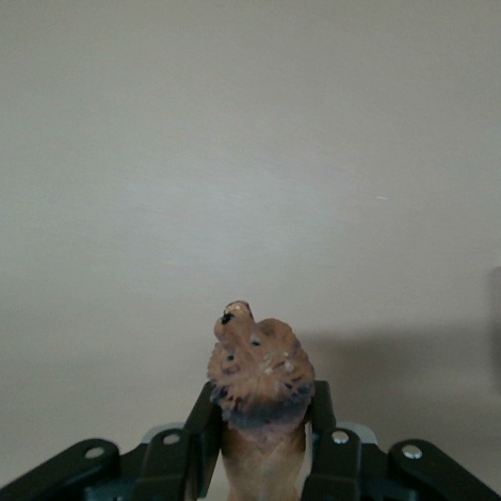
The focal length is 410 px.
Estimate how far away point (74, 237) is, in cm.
29.7
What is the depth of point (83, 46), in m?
0.301
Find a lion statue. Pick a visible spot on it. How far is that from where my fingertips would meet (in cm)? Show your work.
Where the fingertips would meet: at (265, 405), depth ≈ 16.4 cm
Lion statue: at (261, 378), depth ≈ 12.2 cm
Ahead = object depth − fingertip depth = 12.2 − 16.4 = -4.2 cm
Right of the fingertips ≈ 0.2 cm
Down from the fingertips ≈ -2.4 cm
Distance = √(ahead² + right² + down²) = √((-4.2)² + 0.2² + (-2.4)²) = 4.8 cm
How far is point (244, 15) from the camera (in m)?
0.298
